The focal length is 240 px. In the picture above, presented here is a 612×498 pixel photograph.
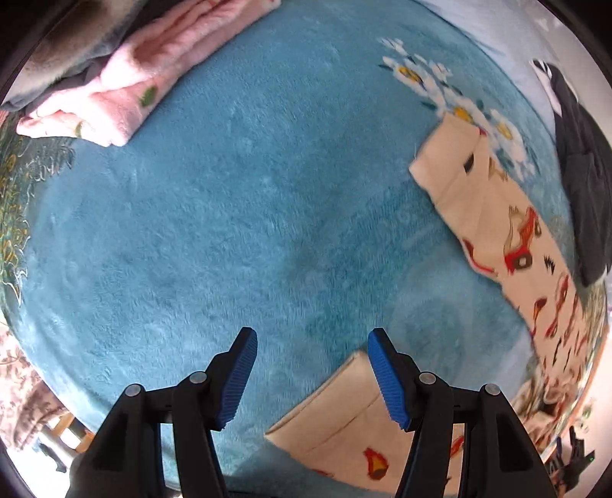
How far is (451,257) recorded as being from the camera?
149mm

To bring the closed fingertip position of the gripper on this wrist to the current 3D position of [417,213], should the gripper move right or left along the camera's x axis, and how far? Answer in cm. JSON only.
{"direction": "right", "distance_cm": 7.5}

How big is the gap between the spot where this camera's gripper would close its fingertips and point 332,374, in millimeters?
47

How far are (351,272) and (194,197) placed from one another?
114mm

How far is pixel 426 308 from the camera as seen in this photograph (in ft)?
0.48

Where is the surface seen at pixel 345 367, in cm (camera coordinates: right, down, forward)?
(2.5, 6.9, 15.0)

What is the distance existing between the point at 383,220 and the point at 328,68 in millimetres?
141

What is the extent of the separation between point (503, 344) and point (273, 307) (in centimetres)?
20.2

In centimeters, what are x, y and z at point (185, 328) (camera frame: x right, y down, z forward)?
(-8.8, 4.4, 14.6)

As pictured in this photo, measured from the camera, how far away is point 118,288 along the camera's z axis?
0.14 meters

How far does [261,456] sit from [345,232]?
201mm

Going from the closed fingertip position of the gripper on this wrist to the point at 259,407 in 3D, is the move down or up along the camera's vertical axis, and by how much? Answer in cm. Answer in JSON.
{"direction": "down", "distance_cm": 7.0}

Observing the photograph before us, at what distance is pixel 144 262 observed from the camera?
0.14 m

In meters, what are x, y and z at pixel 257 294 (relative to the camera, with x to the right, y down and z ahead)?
(-0.033, 0.018, 0.144)

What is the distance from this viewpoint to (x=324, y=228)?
144mm

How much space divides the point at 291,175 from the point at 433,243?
10.7 centimetres

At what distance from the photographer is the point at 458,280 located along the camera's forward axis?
0.15m

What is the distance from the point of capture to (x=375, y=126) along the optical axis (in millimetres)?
149

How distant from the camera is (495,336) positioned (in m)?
0.15

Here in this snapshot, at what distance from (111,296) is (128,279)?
29 millimetres

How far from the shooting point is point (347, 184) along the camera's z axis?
0.480 feet

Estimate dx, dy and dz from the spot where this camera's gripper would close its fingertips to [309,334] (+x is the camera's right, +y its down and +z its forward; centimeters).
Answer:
(0.0, 0.8, 1.6)
